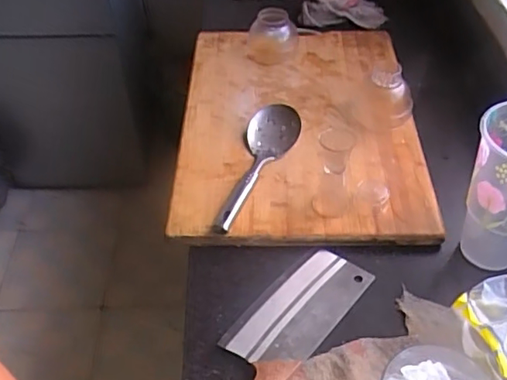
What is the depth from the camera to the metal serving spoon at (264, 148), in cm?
74.5
